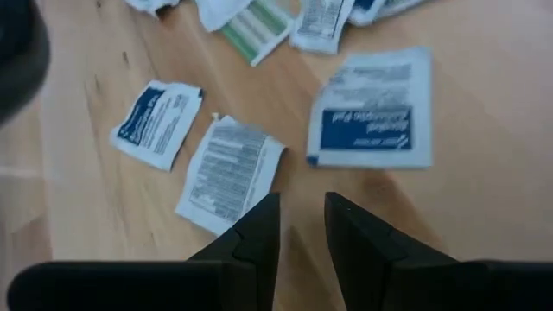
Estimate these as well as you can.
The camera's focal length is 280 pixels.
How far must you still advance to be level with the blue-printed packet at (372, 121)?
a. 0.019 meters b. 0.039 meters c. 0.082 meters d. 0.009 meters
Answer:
a
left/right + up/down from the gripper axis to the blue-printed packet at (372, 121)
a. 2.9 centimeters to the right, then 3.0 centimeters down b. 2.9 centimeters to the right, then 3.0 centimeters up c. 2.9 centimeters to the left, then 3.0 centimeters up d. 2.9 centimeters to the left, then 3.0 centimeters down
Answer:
b
